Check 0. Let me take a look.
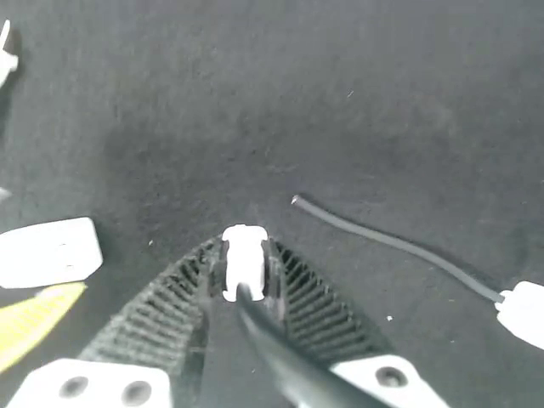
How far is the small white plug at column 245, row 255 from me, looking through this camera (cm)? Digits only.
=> 12.2
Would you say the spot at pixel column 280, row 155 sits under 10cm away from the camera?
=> No.
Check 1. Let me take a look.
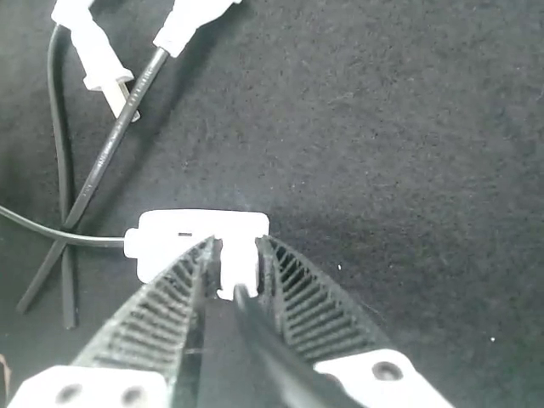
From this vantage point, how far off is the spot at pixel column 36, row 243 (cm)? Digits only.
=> 17.0
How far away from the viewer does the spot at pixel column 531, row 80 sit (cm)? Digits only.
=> 14.6
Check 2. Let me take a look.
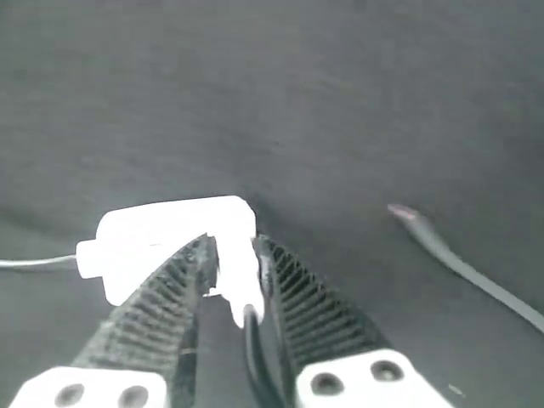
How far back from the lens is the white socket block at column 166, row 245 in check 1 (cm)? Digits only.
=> 13.3
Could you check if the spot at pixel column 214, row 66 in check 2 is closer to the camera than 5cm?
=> No.
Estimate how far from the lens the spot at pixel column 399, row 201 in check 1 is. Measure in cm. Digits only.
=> 15.3
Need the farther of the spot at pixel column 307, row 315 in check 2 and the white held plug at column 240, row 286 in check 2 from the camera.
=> white held plug at column 240, row 286 in check 2
